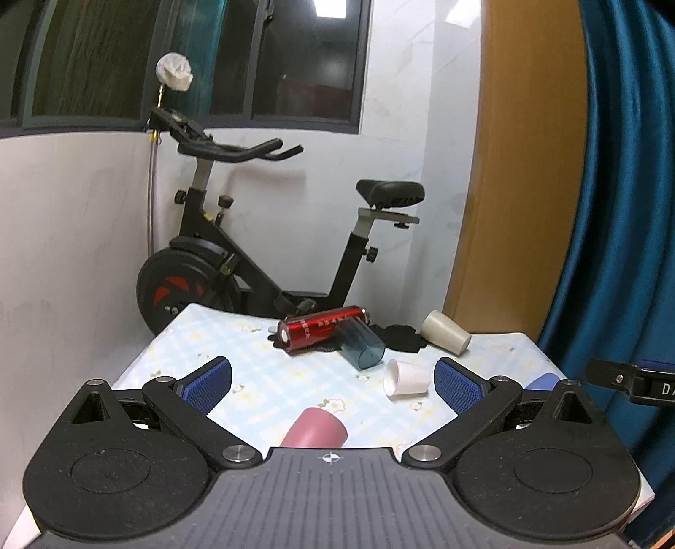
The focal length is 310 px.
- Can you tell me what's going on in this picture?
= A robot's gripper is facing a table with several cups and a red cylindrical object lying on a pale patterned cloth, with an exercise bike and a blue curtain behind it.
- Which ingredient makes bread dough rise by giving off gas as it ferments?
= Yeast
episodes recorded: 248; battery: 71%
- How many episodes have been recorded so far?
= 248 episodes
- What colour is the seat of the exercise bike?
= The seat is black.
- I want to know how far the beige cup at (446, 332) is from the red bottle at (323, 328). I need it in m. Just the number.
= 0.255
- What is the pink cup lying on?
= It is lying on the pale patterned cloth covering the table.
